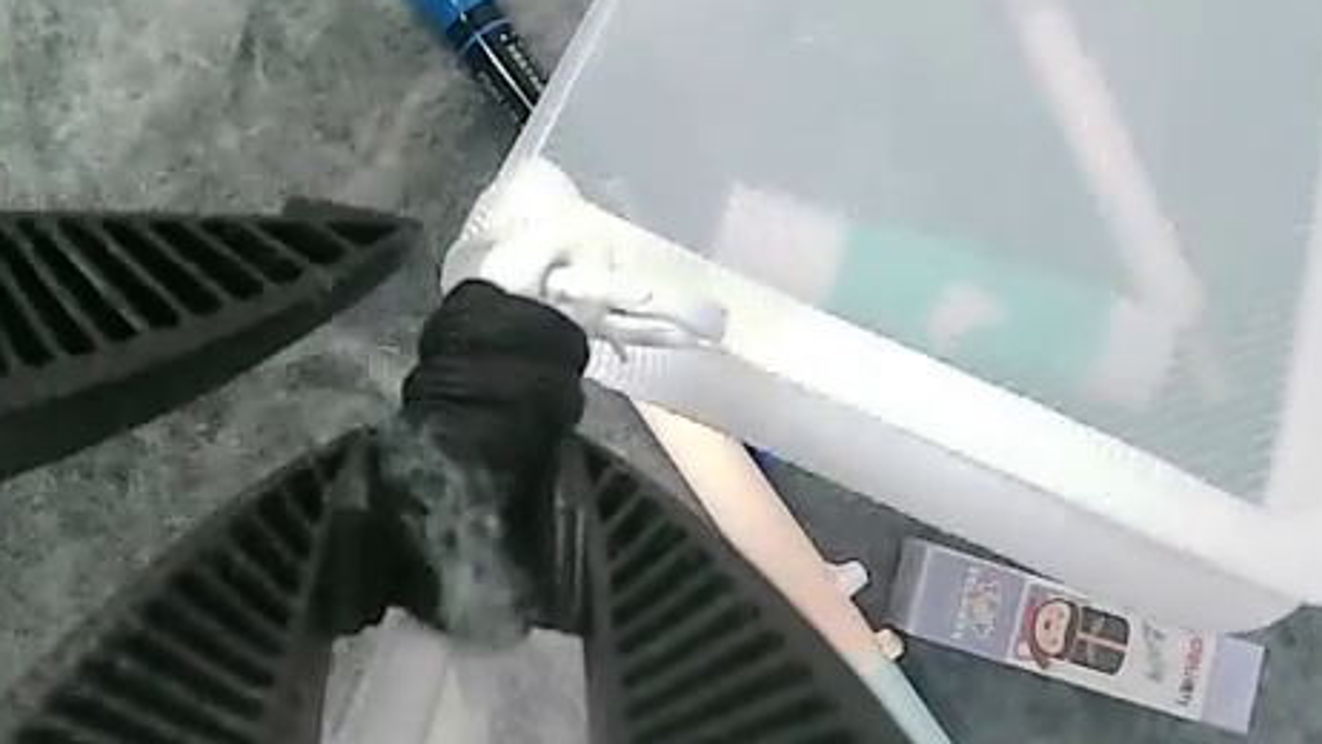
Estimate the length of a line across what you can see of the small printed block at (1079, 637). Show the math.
Physical size ≈ 6.5 cm
Edges: (894, 582), (1253, 689)
Size in the image = √((1253 − 894)² + (689 − 582)²) = 375 px
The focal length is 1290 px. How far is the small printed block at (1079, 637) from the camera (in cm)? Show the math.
Depth = focal length × physical size ÷ size in the image = 1290 × 6.5 ÷ 375 = 22.4 cm
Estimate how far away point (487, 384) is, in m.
0.135
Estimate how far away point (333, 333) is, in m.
0.242
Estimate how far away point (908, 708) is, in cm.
22.7
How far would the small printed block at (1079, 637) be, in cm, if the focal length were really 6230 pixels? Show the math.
Depth = focal length × physical size ÷ size in the image = 6230 × 6.5 ÷ 375 = 108.0 cm
